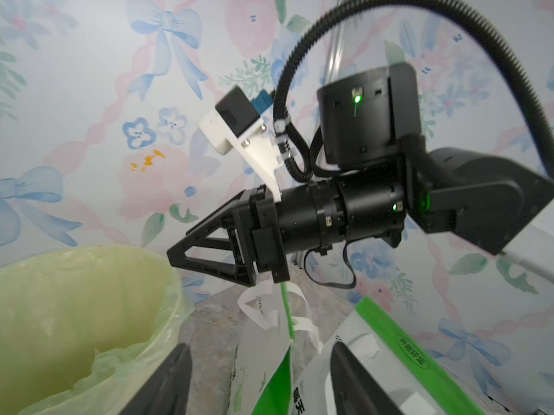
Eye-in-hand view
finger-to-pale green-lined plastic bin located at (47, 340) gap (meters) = 0.440
